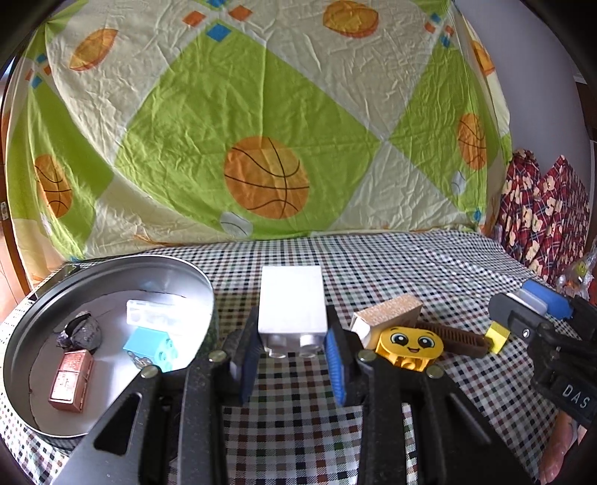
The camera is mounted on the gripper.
Depth-wise, of the checked tablecloth at (x=299, y=429) and the point at (x=286, y=145), the nearer is the checked tablecloth at (x=299, y=429).
Relative to the camera, the translucent white brick at (x=149, y=315) sits at a depth of 179 millimetres.
The photo places the light blue brick at (x=153, y=347) at a depth of 158 millimetres.
The additional distance from the camera to the cork-topped block at (x=386, y=317), beyond the point at (x=266, y=311), is 85 millimetres.
The distance from the camera to the white toy brick at (x=292, y=304) is 107 millimetres.
The point at (x=204, y=257) sits 400 millimetres from the camera.
Going straight from the cork-topped block at (x=386, y=317) to the white toy brick at (x=292, y=304) covers 124 millimetres.
From where the picture was taken, the basketball-print sheet at (x=261, y=112) is about 337 millimetres away.
